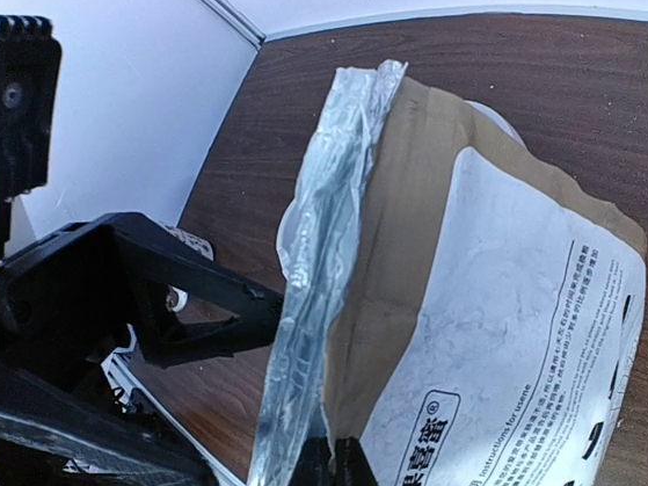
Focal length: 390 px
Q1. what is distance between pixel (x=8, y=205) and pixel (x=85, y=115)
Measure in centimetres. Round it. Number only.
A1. 60

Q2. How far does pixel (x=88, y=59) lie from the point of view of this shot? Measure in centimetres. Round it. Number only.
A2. 54

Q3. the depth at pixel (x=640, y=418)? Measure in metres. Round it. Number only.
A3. 0.24

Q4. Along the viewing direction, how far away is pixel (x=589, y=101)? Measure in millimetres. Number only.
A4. 342

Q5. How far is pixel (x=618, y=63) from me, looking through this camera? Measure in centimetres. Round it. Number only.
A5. 33

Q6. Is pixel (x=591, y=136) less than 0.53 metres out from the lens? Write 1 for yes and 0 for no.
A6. 1

